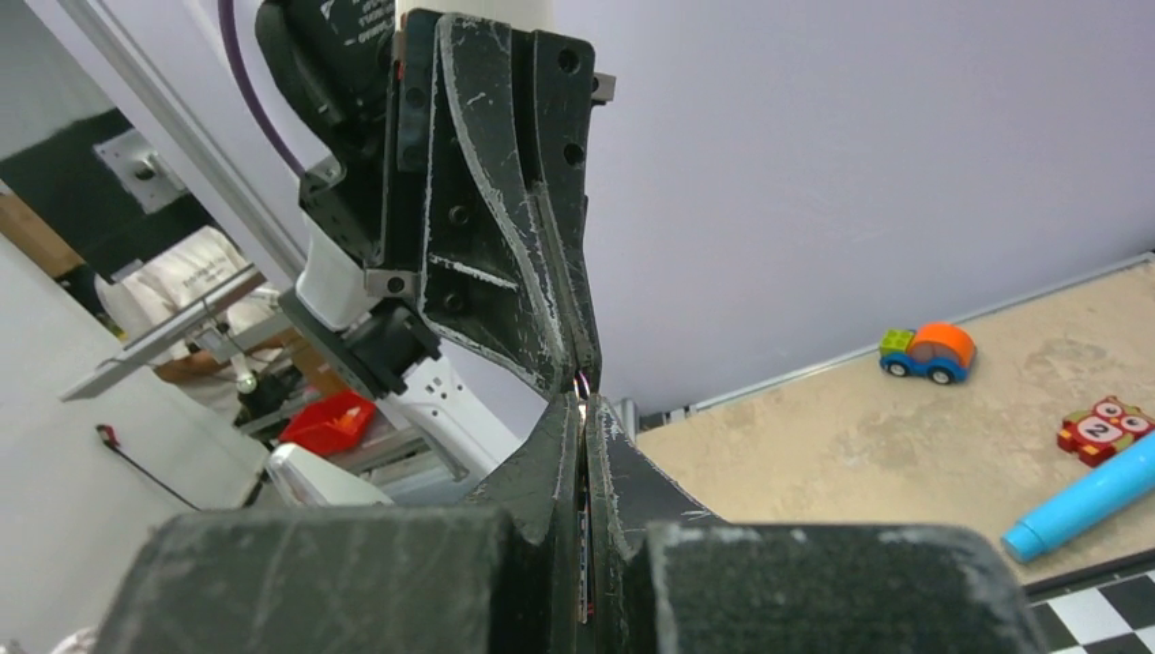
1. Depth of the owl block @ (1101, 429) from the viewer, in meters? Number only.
0.541
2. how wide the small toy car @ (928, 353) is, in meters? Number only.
0.064
